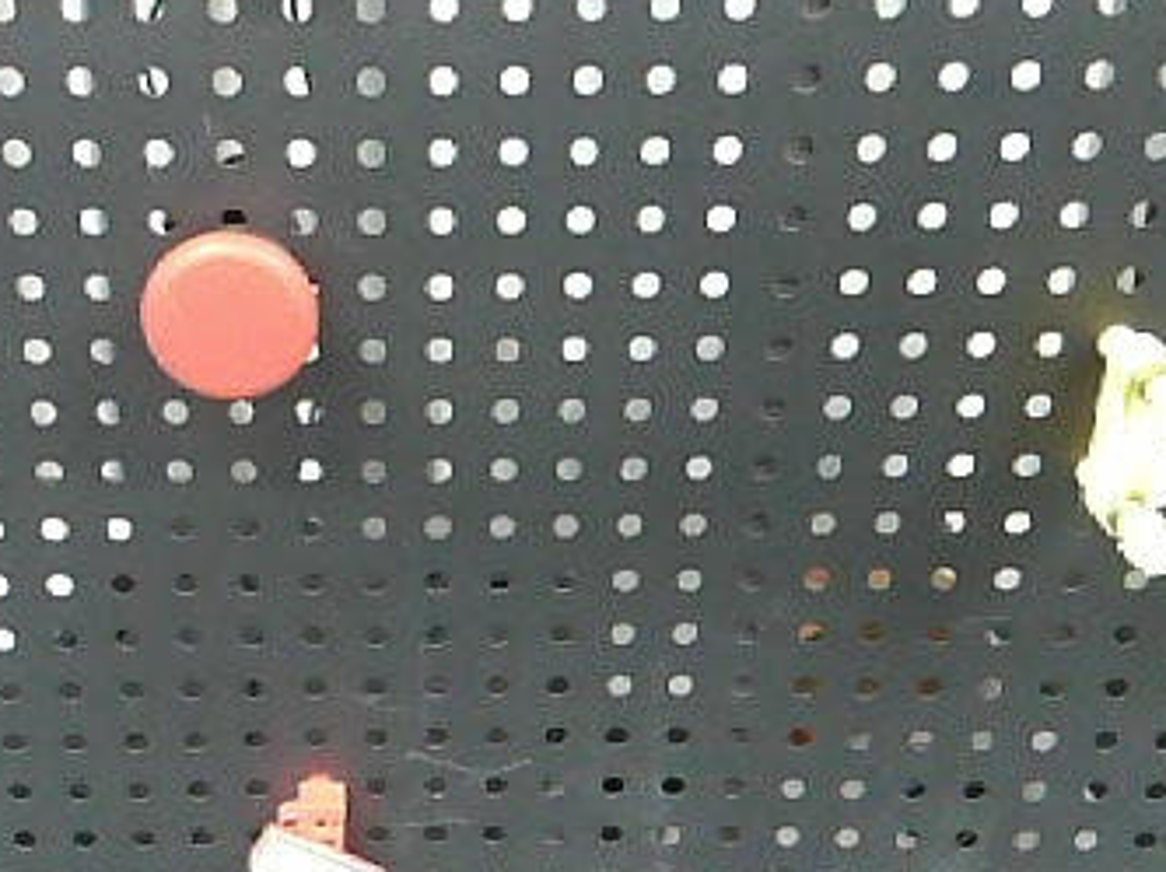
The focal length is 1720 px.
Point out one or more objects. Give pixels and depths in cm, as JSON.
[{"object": "black perforated pegboard panel", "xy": [75, 474], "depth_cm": 41.7}]
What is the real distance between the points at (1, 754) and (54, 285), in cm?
13.1
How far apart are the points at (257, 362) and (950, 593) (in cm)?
18.7
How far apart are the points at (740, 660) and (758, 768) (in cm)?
3.4
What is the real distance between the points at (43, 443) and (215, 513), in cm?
4.5
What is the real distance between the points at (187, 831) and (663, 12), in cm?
24.3
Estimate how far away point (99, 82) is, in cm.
37.6
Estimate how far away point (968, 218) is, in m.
0.39
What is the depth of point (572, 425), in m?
0.41
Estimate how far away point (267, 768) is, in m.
0.46
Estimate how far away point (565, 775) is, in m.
0.46
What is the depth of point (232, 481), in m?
0.42
